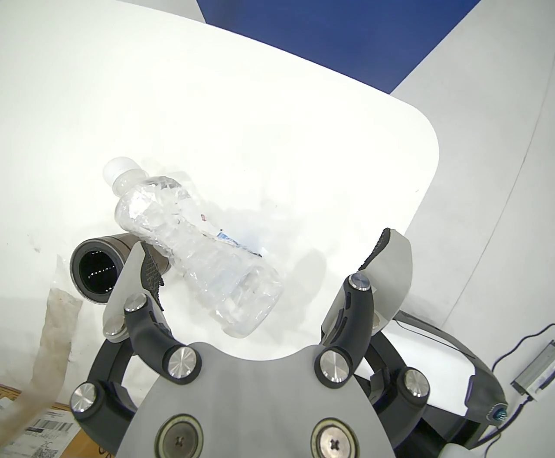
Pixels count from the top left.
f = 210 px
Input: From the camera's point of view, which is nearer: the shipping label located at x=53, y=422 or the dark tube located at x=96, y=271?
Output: the dark tube
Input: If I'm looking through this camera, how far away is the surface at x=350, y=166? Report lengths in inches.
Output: roughly 8 in
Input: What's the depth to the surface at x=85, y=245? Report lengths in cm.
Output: roughly 16 cm
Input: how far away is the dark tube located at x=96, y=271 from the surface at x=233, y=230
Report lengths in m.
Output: roughly 0.12 m
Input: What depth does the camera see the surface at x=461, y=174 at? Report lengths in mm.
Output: roughly 752 mm
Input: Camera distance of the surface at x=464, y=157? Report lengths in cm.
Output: roughly 75 cm
